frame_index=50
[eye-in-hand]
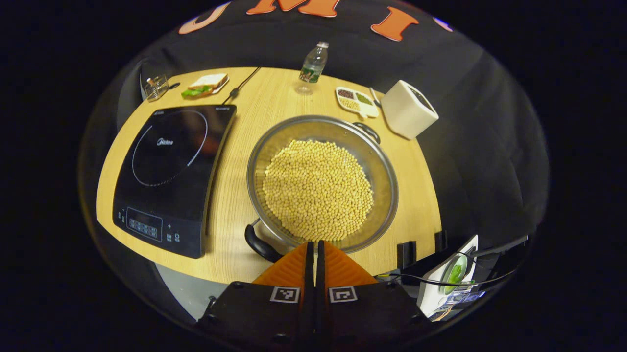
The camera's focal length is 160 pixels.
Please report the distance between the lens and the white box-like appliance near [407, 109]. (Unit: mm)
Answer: 335
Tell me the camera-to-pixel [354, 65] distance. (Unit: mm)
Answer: 406
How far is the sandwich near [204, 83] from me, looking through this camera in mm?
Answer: 251
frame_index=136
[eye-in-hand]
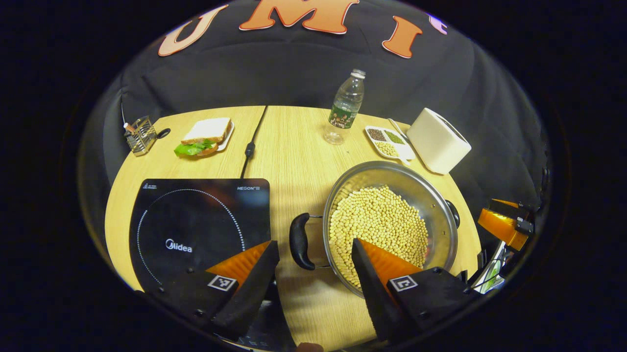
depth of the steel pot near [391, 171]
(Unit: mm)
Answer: 254
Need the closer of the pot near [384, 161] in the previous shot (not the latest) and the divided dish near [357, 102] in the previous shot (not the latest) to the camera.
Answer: pot
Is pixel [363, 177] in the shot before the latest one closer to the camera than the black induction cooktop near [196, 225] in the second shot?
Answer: No
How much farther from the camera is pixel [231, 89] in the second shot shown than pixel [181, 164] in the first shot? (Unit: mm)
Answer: 219
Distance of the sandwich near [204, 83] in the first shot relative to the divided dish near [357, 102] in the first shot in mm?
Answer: 439
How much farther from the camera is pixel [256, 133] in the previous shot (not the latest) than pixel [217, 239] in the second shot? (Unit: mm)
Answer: 120
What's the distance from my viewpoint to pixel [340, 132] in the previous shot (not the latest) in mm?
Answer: 271
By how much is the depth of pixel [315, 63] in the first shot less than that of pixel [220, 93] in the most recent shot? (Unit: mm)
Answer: 126
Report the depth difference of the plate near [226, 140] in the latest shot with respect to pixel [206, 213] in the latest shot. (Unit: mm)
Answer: 135
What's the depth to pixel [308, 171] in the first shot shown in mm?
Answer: 250
